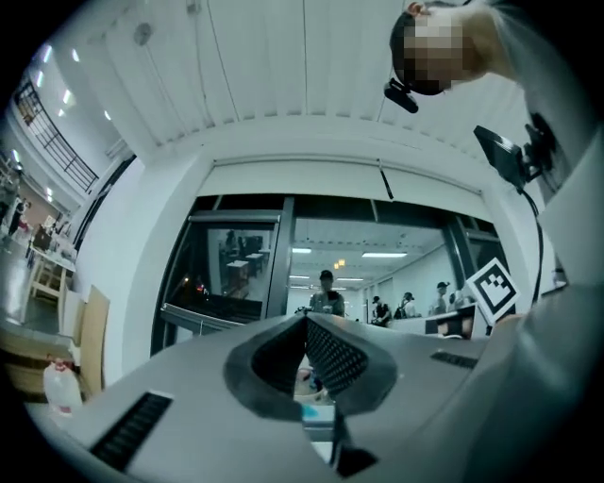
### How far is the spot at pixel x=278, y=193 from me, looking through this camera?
1.076 m

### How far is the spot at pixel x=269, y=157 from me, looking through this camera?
1.241 m

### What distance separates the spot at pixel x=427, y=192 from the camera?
1.055 m

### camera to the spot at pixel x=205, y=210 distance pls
1.092 m

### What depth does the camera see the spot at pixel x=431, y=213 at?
1.238 m

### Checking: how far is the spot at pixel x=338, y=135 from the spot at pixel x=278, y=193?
0.748 m

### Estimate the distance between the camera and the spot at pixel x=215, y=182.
1.164 m

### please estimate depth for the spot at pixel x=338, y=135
1.055 m

